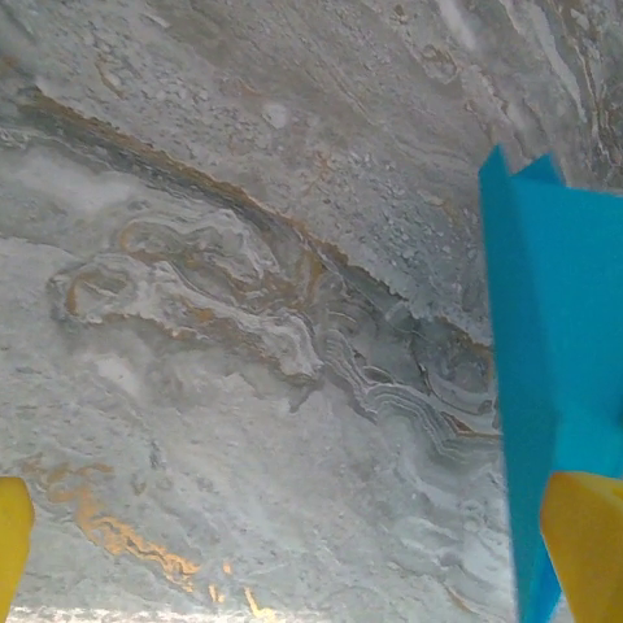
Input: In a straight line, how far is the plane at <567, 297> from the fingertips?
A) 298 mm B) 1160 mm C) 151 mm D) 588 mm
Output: C
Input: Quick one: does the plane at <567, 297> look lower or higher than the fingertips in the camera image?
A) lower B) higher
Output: B
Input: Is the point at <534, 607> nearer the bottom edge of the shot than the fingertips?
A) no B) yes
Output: B
